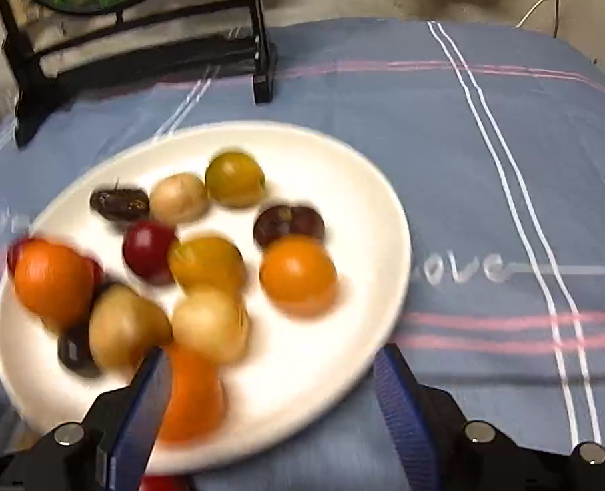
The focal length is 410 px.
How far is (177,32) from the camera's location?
3.376 ft

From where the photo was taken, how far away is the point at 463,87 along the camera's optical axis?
365 millimetres

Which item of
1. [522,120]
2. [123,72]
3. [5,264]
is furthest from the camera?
[123,72]

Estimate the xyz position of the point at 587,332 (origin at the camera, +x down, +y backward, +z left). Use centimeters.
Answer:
(4.5, -17.5, -15.2)

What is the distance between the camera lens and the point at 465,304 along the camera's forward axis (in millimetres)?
206

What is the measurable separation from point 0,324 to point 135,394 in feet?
0.58

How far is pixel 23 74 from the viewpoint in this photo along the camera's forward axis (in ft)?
1.44

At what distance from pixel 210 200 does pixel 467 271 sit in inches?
7.10

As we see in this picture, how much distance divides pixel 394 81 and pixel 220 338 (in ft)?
1.07

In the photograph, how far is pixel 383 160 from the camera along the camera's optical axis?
304 millimetres

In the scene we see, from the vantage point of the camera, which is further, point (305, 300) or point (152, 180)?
point (152, 180)

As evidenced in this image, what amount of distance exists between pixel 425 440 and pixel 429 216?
197 mm

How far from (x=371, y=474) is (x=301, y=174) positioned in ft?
0.65

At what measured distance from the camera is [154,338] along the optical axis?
175 millimetres

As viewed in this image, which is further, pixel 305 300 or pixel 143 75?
pixel 143 75

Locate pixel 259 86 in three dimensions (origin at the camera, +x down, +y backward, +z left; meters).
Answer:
(-0.169, -0.412, 0.044)

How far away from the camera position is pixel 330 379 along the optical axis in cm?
16.3

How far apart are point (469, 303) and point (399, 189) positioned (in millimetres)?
102

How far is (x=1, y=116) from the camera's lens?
3.587 ft

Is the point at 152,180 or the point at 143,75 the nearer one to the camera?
the point at 152,180

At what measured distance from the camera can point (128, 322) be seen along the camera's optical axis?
0.17 meters

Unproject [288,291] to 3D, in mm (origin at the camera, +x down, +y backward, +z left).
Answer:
(22, -196, 7)

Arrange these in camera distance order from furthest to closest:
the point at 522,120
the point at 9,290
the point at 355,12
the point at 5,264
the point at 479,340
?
the point at 355,12 > the point at 522,120 > the point at 5,264 > the point at 9,290 > the point at 479,340
